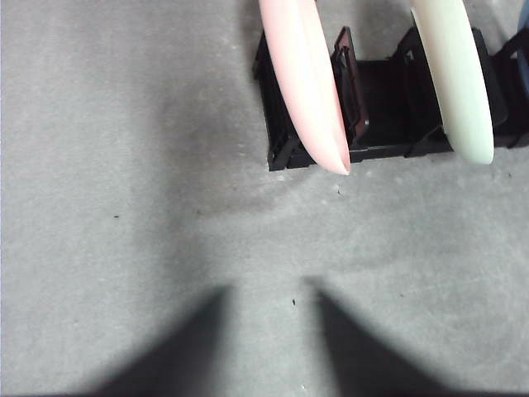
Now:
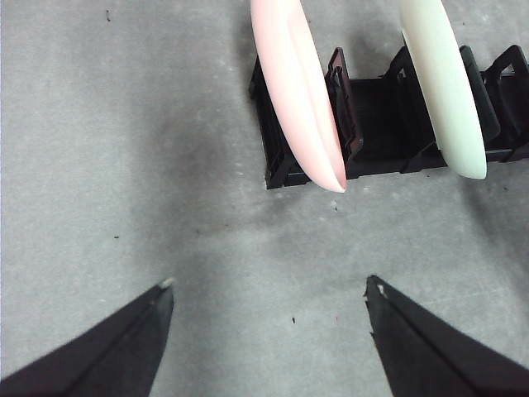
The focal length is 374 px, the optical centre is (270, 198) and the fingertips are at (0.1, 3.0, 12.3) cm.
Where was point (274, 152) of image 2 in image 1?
[278, 133]
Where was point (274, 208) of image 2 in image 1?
[276, 190]
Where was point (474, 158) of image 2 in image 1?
[482, 144]
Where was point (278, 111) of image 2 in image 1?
[283, 92]
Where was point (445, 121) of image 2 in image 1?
[453, 106]
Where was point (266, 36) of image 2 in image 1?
[274, 17]
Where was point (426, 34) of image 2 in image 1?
[438, 13]
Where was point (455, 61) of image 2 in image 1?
[468, 43]
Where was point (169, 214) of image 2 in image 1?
[169, 194]
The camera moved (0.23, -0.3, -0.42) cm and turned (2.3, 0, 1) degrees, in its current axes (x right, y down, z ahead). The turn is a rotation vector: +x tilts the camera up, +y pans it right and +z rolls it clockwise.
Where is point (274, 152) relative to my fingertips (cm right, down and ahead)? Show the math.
Match in image 1: (278, 133)
Lens distortion: small
Corrected for the turn = (278, 133) rotated by (-2.3, 0, -1) degrees = (277, 148)
Disparity in y = 148 − 152 = -4 px, too small to triangulate
Depth by eye ≈ 35.8 cm
Right of the camera = (x − centre x) × depth / focal length = (274 − 270) × 35.8 / 374 = 0.4 cm
Down from the camera = (y − centre y) × depth / focal length = (152 − 198) × 35.8 / 374 = -4.4 cm
From the fingertips = (right, down, depth) − fingertips = (0.4, -4.4, 35.8) − (0.1, 3.0, 12.3) = (0.3, -7.4, 23.5) cm
Between the fingers? no
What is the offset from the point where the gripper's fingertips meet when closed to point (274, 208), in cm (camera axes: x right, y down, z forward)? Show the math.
Match in image 1: (276, 190)
Lens distortion: small
Corrected for the turn = (276, 190) rotated by (-2.3, 0, -1) degrees = (276, 205)
Disparity in y = 205 − 208 = -3 px, too small to triangulate
Depth by eye ≈ 38.3 cm
Right of the camera = (x − centre x) × depth / focal length = (274 − 270) × 38.3 / 374 = 0.4 cm
Down from the camera = (y − centre y) × depth / focal length = (208 − 198) × 38.3 / 374 = 1.0 cm
From the fingertips = (right, down, depth) − fingertips = (0.4, 1.0, 38.3) − (0.1, 3.0, 12.3) = (0.3, -2.0, 26.0) cm
Between the fingers? no
